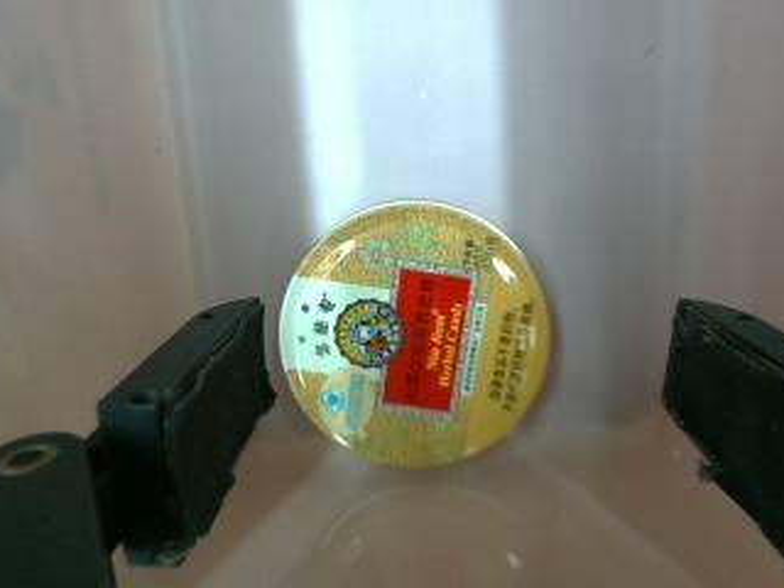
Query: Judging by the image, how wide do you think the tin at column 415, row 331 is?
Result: ~2.7 inches.
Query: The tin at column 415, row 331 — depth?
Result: ~5.3 inches.
